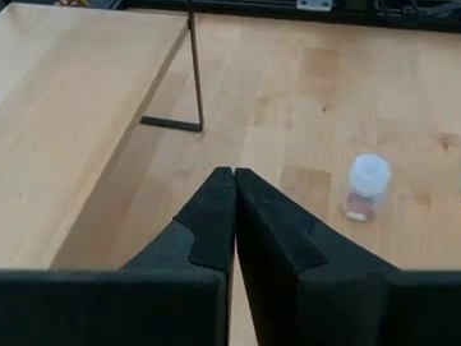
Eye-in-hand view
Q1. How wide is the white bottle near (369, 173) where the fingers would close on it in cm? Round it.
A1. 3 centimeters wide.

